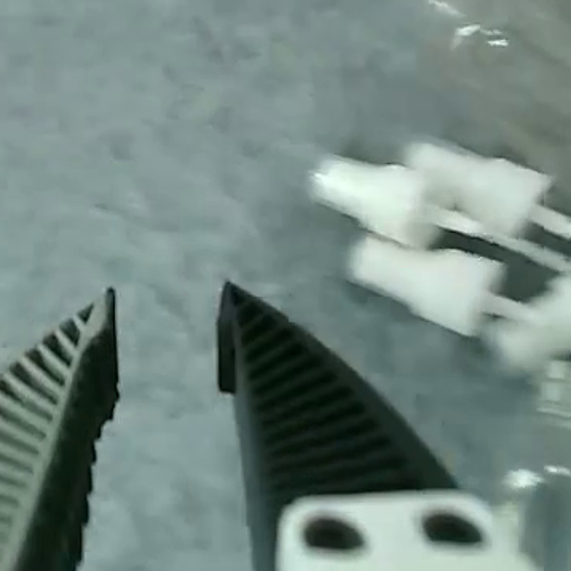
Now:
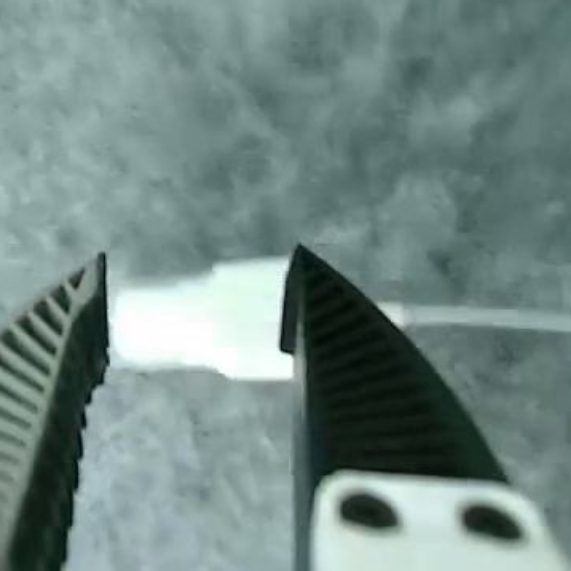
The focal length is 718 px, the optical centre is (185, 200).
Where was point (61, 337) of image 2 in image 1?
on the gripper
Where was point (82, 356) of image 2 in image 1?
on the gripper
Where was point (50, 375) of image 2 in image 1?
on the gripper
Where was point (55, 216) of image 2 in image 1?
hidden
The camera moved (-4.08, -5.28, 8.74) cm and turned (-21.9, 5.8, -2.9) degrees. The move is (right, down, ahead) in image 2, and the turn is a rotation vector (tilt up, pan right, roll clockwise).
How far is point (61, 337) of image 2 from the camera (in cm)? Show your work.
Match in image 1: it moves with the camera, so can't triangulate
Depth by eye ≈ 10.6 cm
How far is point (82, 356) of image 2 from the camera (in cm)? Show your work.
Match in image 1: it moves with the camera, so can't triangulate
Depth by eye ≈ 11.0 cm
